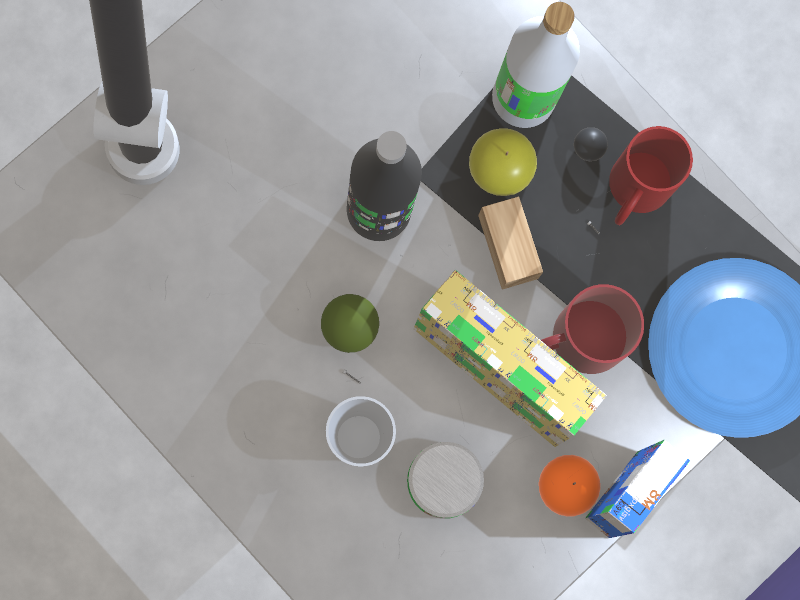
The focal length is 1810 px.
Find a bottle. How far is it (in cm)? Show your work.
Location: (537, 67)
Endpoints: (508, 48), (568, 78)
Size in pixels = √((568 - 508)² + (78 - 48)²) = 67 px
Real size ≈ 7.2 cm
Distance = focal length · real size / size in pixels = 1810 · 7.2 / 67 = 194.5 cm
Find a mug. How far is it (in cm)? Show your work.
Location: (653, 167)
Endpoints: (621, 154), (668, 197)
Size in pixels = √((668 - 621)² + (197 - 154)²) = 64 px
Real size ≈ 7.2 cm
Distance = focal length · real size / size in pixels = 1810 · 7.2 / 64 = 203.6 cm
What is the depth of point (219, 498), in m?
2.045
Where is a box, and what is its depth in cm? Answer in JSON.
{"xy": [637, 489], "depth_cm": 191.4}
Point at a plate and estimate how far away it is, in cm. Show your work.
Location: (730, 347)
Endpoints: (724, 258), (724, 435)
Size in pixels = 435 - 258 = 177 px
Real size ≈ 20.6 cm
Distance = focal length · real size / size in pixels = 1810 · 20.6 / 177 = 210.7 cm
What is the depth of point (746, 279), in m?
2.105
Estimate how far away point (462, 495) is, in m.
2.025
